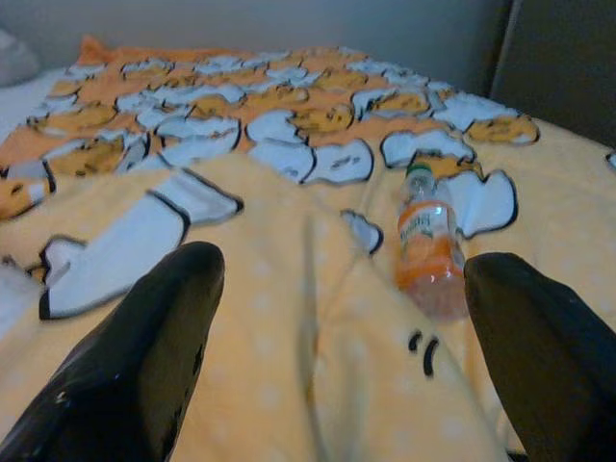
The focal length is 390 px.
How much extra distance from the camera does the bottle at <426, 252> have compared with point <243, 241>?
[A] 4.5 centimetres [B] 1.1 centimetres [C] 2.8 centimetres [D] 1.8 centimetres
A
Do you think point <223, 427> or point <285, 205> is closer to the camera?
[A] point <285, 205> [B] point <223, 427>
B
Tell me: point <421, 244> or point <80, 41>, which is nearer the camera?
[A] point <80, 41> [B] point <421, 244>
B
